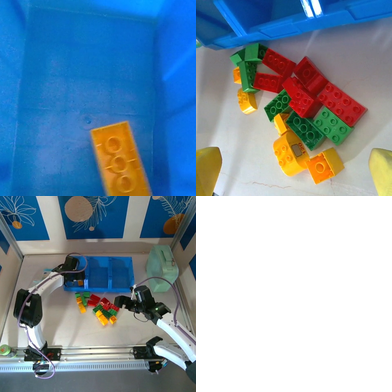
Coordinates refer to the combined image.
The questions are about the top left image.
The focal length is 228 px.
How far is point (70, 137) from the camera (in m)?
0.20
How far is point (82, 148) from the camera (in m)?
0.20
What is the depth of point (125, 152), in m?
0.19
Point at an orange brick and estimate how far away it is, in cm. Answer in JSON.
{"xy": [119, 163], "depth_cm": 18.8}
